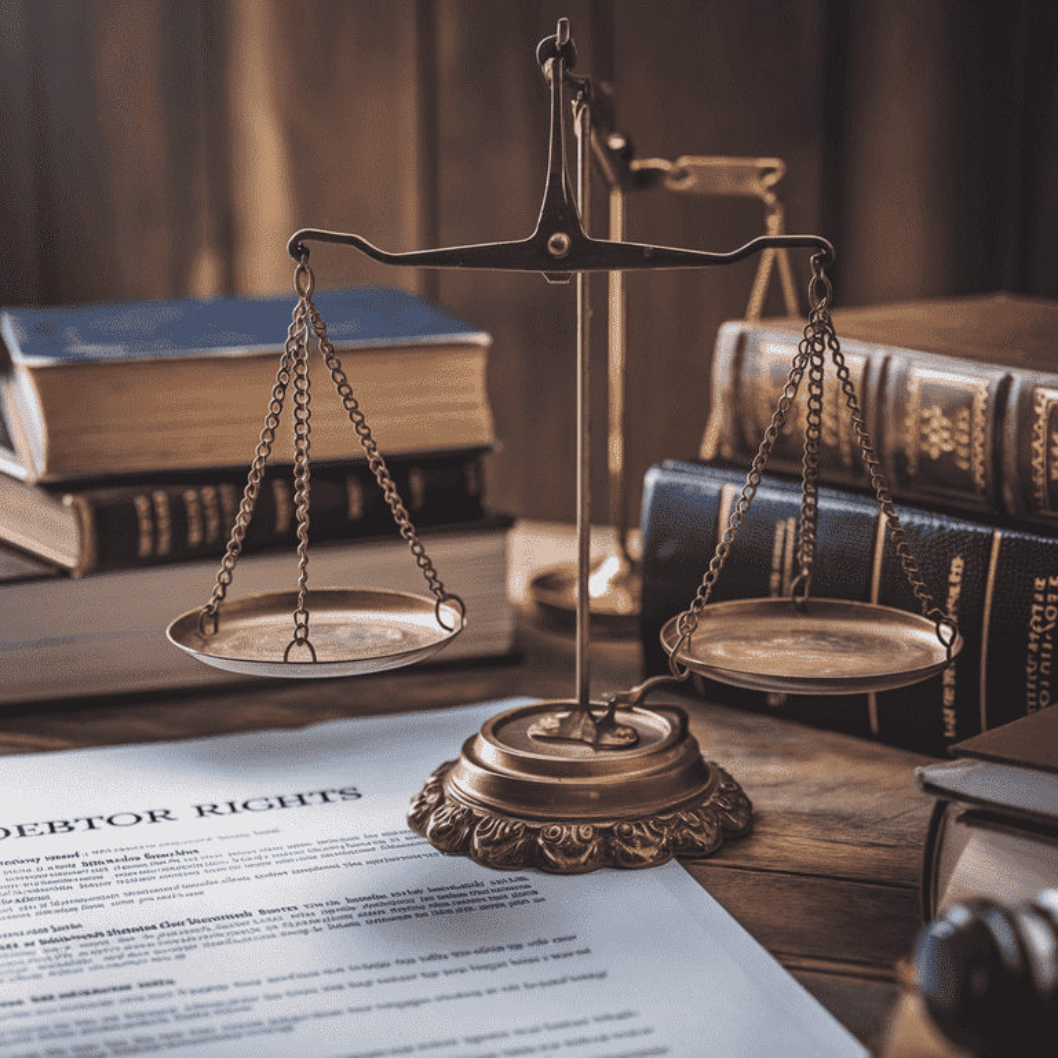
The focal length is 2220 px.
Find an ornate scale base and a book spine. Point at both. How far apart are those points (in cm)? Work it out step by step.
Ornate scale base: at (579, 792), depth ≈ 84.2 cm
Book spine: at (273, 520), depth ≈ 105.2 cm
Difference in the image plane ≈ 17.5 cm
Depth difference = 105.2 − 84.2 = 21.0 cm
Straight-line distance = √(difference in the image plane² + depth difference²) = √(17.5² + 21.0²) = 27.3 cm
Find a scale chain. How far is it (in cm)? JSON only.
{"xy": [809, 482], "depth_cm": 86.2}
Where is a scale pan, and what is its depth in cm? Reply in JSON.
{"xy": [810, 645], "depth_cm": 88.1}
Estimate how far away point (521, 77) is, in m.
1.35
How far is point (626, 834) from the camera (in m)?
0.84
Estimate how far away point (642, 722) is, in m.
0.89
